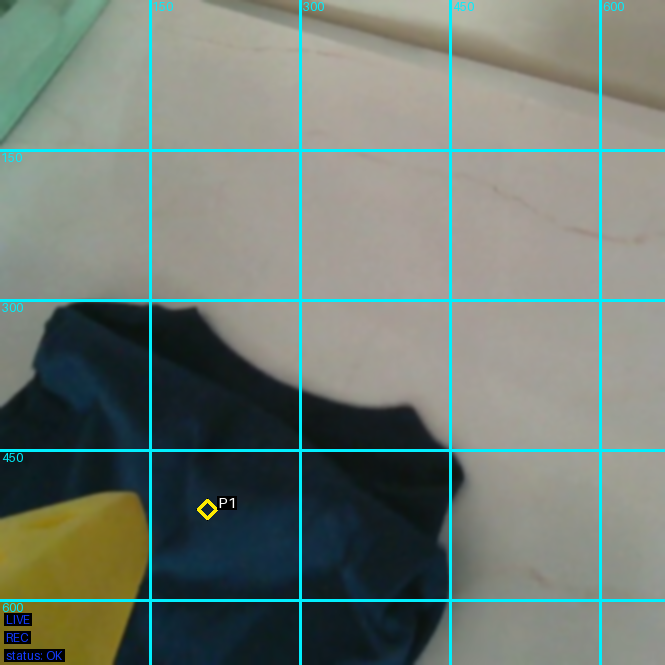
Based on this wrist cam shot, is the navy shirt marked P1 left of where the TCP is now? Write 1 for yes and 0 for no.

1

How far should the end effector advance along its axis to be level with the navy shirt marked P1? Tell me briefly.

13 cm along the approach axis.

